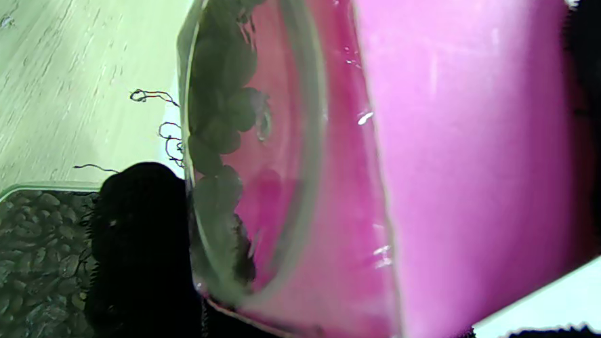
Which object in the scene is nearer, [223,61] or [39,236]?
[223,61]

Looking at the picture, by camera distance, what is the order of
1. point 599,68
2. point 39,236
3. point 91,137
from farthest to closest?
point 91,137 > point 39,236 > point 599,68

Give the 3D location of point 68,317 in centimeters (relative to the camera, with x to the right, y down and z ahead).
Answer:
(-10.2, 6.5, 18.1)

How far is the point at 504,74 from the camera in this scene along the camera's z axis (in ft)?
0.204

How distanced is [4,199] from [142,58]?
312 millimetres

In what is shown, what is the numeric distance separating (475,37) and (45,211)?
0.685 feet

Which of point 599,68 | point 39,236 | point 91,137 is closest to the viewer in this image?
point 599,68

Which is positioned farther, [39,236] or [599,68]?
[39,236]

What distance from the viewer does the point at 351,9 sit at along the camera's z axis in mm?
55

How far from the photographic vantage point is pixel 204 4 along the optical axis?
8.3cm

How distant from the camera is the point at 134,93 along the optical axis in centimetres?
44.6

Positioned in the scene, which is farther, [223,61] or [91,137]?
[91,137]

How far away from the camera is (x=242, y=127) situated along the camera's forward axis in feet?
0.238

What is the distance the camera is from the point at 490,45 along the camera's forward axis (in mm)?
62

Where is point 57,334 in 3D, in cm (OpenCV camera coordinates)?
(-10.5, 7.2, 17.9)

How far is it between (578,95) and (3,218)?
9.11 inches

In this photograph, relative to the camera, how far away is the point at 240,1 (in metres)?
0.071

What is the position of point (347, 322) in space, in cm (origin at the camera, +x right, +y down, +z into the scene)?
(0.7, 2.3, 5.8)

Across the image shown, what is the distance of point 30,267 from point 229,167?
0.154 m

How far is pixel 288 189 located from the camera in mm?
64

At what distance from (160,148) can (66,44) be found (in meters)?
0.333

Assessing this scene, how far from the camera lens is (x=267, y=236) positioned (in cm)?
6.9
